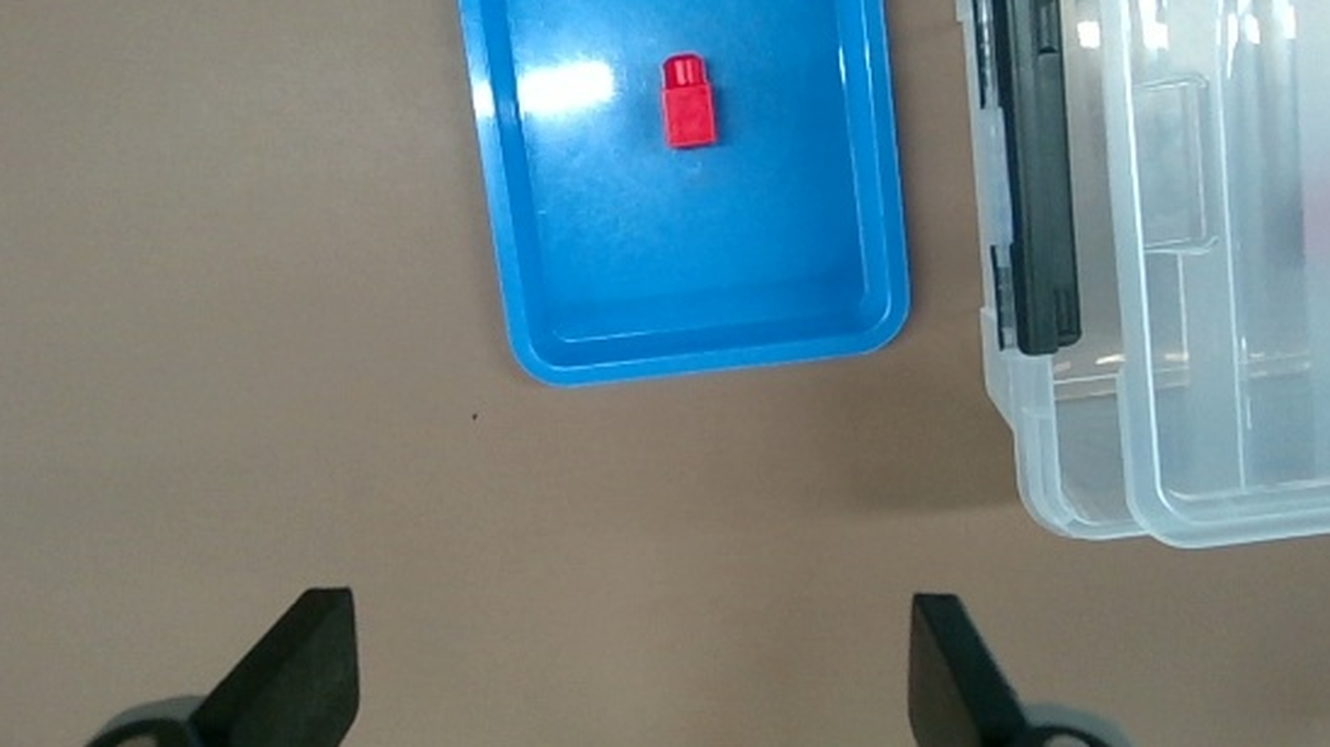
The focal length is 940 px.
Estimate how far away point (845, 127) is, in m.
0.62
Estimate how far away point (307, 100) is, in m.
0.63
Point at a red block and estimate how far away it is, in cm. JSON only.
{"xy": [688, 103], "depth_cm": 59.2}
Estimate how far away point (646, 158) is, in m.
0.63
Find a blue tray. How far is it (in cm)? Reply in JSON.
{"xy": [486, 139], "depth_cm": 61.1}
